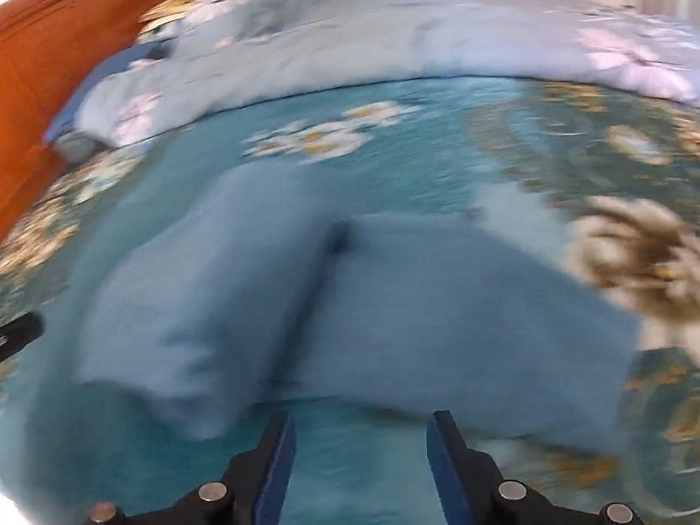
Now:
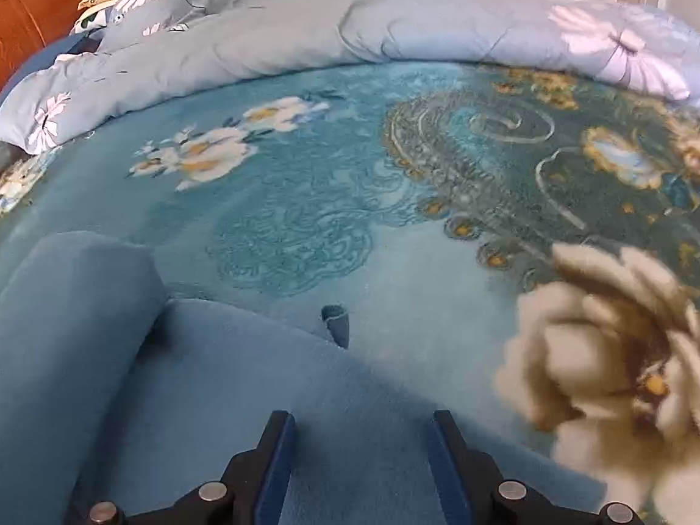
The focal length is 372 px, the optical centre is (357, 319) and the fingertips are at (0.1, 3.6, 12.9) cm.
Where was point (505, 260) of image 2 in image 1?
[560, 204]
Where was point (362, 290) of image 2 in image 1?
[475, 217]
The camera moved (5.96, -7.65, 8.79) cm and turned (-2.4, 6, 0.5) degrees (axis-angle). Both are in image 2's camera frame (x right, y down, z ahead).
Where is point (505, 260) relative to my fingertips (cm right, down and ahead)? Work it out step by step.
Match in image 1: (560, 204)
Lens distortion: too large to triangulate
Depth by eye ≈ 18.6 cm
Right of the camera ≈ 7.9 cm
Down from the camera ≈ -3.2 cm
From the fingertips = (right, down, depth) − fingertips = (7.9, -3.2, 18.6) − (0.1, 3.6, 12.9) = (7.8, -6.8, 5.7) cm
If I closed now, would that point be between the fingertips? no
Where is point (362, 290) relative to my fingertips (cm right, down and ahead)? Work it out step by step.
Match in image 1: (475, 217)
Lens distortion: too large to triangulate
Depth by eye ≈ 19.0 cm
Right of the camera = (x − centre x) × depth / focal length = (362 − 357) × 19.0 / 372 = 0.3 cm
Down from the camera = (y − centre y) × depth / focal length = (290 − 319) × 19.0 / 372 = -1.5 cm
From the fingertips = (right, down, depth) − fingertips = (0.3, -1.5, 19.0) − (0.1, 3.6, 12.9) = (0.2, -5.1, 6.1) cm
If I closed now, would that point be between the fingertips? no
